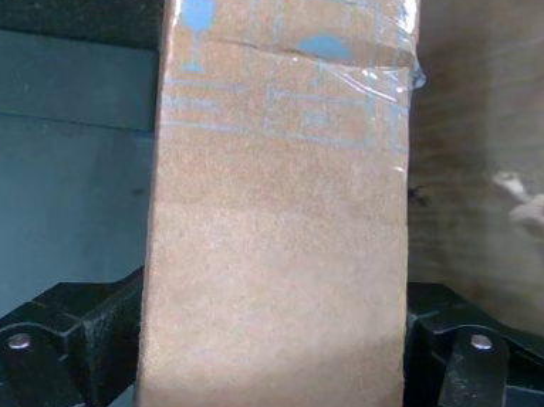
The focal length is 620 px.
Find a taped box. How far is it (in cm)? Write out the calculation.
Position in the image: (281, 202)
Opposite edges: (153, 204), (405, 214)
Span in the image = √((405 − 153)² + (214 − 204)²) = 252 px
True span ≈ 5.0 cm
Distance from the camera = focal length × true span ÷ span in the image = 620 × 5.0 ÷ 252 = 12.3 cm
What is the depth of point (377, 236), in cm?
12.3
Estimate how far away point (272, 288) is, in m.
0.119
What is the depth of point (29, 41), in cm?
30.1
